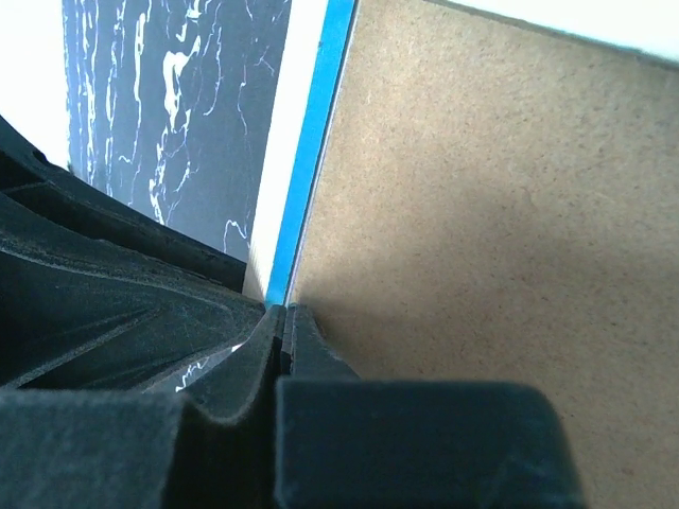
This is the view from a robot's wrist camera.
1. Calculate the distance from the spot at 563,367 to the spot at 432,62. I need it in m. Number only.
0.066
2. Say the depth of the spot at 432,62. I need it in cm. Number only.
9.8
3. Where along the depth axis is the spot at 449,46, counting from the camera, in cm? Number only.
9.4
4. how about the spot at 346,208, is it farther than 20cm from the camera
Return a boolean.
False
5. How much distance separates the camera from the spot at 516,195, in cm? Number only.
8.9
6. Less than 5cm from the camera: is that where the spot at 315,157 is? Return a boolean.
False
